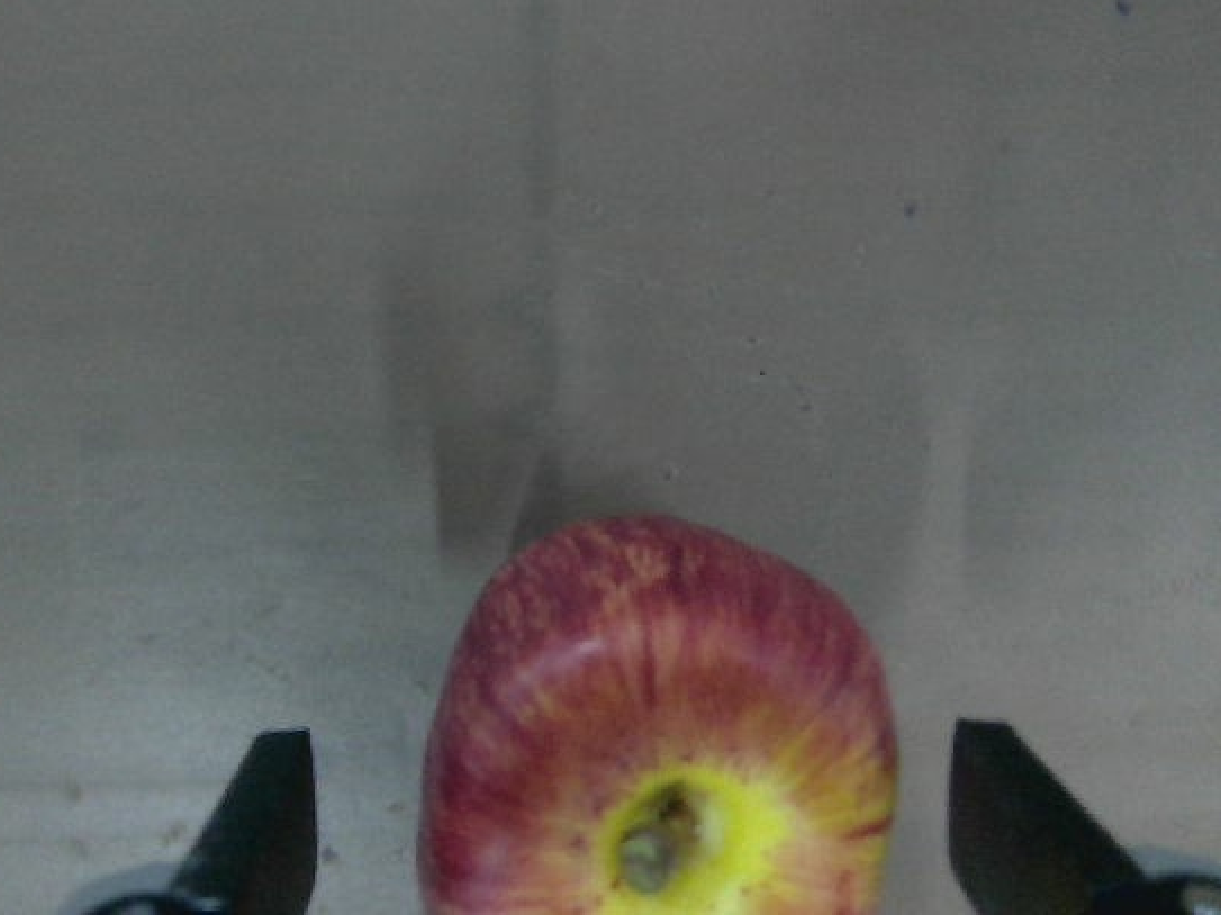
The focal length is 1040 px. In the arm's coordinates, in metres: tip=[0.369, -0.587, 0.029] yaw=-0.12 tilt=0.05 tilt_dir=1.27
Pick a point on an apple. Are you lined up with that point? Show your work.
Apple: pixel (662, 736)
Where the gripper would land: (626, 754)
Gap right in the image ~ 0.002 m
Gap up in the image ~ 0.016 m
Image right, in the arm's axes = (cos(yaw), sin(yaw)) = (cos(-0.12), sin(-0.12)) = (0.993, -0.120)
Image up, in the arm's axes = (-sin(yaw), cos(yaw)) = (0.120, 0.993)
Move = gap right * image right + gap up * image up = 0.002 * (0.993, -0.120) + 0.016 * (0.120, 0.993) = (0.004, 0.016) m
Goal = tip + move = (0.369, -0.587) + (0.004, 0.016) = (0.373, -0.571) m
Distance to move = sqrt(0.004**2 + 0.016**2) = 0.016 m
Lined up (within 0.02 m)? 0.016 < 0.02, so yes
